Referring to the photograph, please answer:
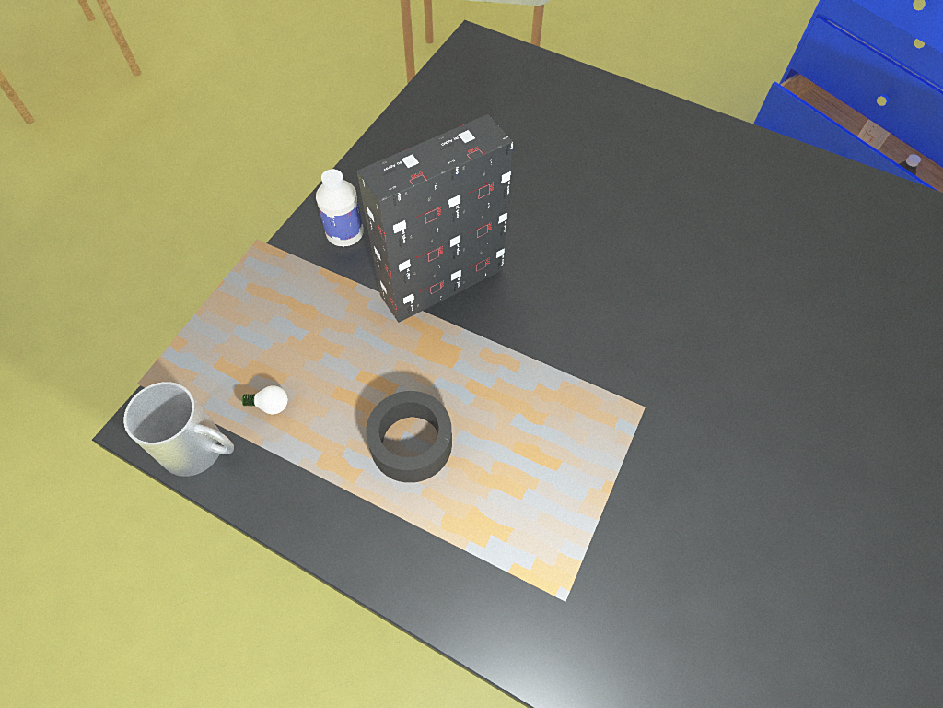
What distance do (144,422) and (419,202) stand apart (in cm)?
43.9

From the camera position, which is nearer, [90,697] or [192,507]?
[90,697]

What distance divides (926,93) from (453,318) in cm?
143.7

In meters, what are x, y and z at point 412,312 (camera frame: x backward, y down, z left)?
(-1.004, -0.060, 0.087)

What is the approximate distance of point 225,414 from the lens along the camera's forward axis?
3.057ft

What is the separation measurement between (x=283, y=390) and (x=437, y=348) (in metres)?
0.222

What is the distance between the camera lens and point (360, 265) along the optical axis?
1.058 m

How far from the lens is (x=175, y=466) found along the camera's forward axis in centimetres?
85.6

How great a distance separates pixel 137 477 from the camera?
1.673 m

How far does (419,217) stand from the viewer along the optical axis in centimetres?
84.0

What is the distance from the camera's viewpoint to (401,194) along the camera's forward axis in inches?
31.04

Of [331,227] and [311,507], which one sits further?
[331,227]

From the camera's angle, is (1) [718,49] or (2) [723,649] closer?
(2) [723,649]

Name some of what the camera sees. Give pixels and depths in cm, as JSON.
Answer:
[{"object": "box", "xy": [438, 215], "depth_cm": 85.8}, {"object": "bulb", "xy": [267, 399], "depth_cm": 90.3}]

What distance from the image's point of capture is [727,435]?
3.034ft

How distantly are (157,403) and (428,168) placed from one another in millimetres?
447

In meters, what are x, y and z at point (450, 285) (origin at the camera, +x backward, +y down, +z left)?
(-1.004, -0.101, 0.030)

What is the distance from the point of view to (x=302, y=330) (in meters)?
0.998
